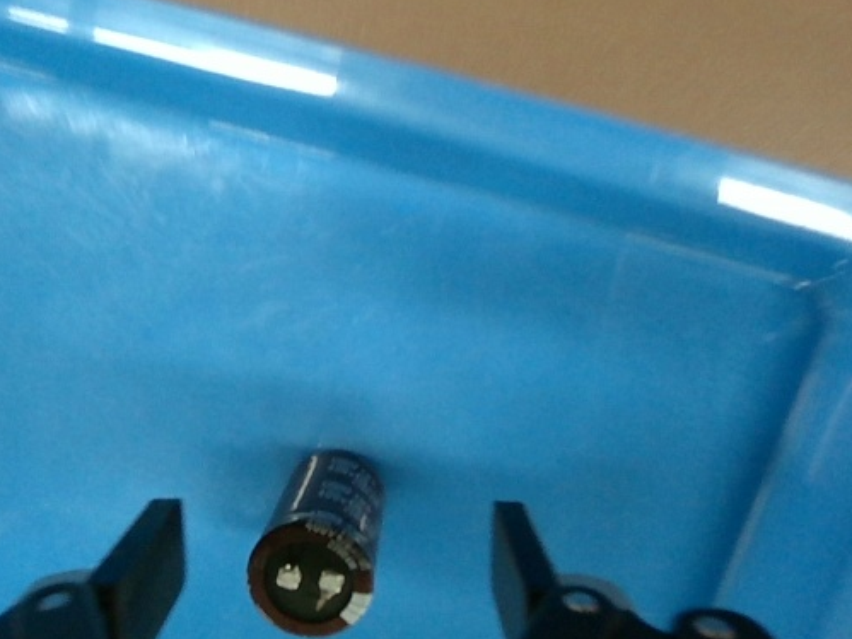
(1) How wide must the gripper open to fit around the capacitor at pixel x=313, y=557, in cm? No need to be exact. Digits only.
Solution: 3
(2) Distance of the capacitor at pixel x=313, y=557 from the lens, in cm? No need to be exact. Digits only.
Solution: 15
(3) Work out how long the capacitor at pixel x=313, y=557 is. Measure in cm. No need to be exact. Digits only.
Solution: 5
